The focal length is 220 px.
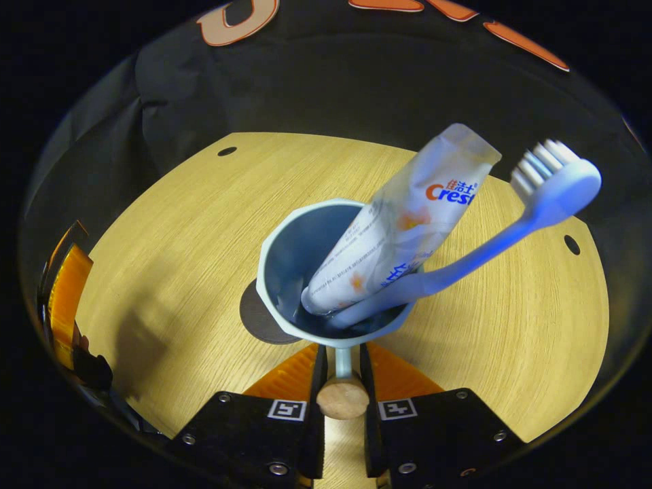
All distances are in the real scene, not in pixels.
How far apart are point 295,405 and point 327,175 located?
1.117 feet

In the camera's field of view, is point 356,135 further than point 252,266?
Yes

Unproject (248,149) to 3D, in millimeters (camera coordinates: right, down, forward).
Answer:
(-182, -250, 438)

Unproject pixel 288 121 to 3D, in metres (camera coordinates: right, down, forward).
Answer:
(-0.102, -0.359, 0.472)

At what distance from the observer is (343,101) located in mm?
370

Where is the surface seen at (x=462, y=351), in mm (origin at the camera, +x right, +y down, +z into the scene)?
(133, 120, 160)

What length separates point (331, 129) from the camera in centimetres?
46.0

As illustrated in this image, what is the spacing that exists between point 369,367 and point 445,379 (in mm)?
123

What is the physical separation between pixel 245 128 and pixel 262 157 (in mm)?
191

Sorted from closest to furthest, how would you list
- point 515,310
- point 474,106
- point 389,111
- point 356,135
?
point 515,310, point 474,106, point 389,111, point 356,135

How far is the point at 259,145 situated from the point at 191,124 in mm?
234

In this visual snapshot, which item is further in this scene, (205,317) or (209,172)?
(209,172)

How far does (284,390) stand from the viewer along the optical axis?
0.248ft

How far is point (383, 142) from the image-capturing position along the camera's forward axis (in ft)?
1.434

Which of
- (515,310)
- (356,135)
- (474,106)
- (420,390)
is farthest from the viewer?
(356,135)

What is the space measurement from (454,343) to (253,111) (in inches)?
25.73

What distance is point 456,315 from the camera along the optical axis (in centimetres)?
18.5

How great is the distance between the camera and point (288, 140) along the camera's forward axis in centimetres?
45.3

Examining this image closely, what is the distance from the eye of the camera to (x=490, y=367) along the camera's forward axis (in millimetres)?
140

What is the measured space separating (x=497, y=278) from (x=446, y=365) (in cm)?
13.9

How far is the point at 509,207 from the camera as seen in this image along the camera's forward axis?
0.279 m

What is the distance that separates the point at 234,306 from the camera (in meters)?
0.207

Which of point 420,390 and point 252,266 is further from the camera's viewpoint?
point 252,266
